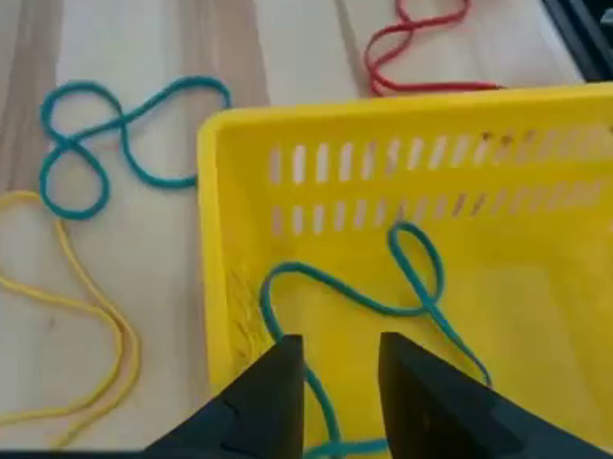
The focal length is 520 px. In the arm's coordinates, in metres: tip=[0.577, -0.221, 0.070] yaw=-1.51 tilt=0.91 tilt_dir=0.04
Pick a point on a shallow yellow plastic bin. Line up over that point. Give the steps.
Shallow yellow plastic bin: at (601, 198)
Spot straight below the gripper: (328, 426)
Error right in the picture: about 0.093 m
Error up in the picture: about 0.070 m
Picture right, in the arm's axes = (cos(yaw), sin(yaw)) = (cos(-1.51), sin(-1.51)) = (0.061, -0.998)
Picture up, in the arm's axes = (-sin(yaw), cos(yaw)) = (0.998, 0.061)
Move = error right * picture right + error up * picture up = 0.093 * (0.061, -0.998) + 0.070 * (0.998, 0.061) = (0.076, -0.089) m
Target = tip + move = (0.577, -0.221) + (0.076, -0.089) = (0.653, -0.310) m
Length of the move = sqrt(0.076^2 + (-0.089)^2) = 0.117 m
Lined up before moving (within 0.02 m)? 0.117 >= 0.02, so no
